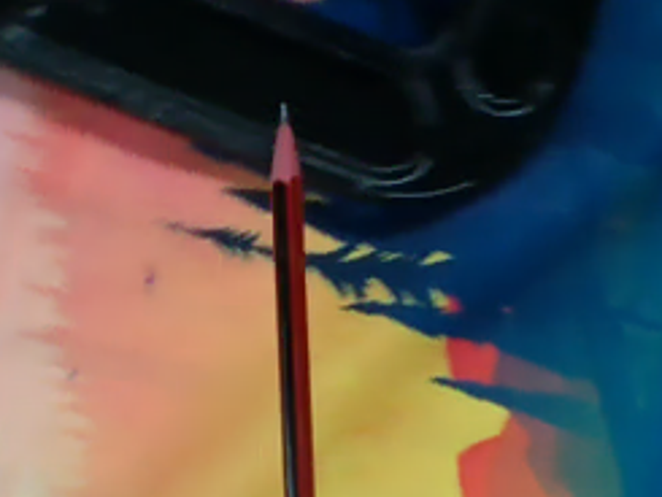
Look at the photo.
Estimate the true distance between the surface at (503, 293) and the surface at (193, 266). (in centimetres) Just the number. 9.2
The surface at (41, 406) is how far from the camera? (in centimetres) Just the number. 34.8
How far is the surface at (503, 293) from where the picture was taken? (in centimetres) Just the number. 36.1
What's the distance from my viewpoint to the surface at (568, 476)? (in centimetres) Just the number. 36.3
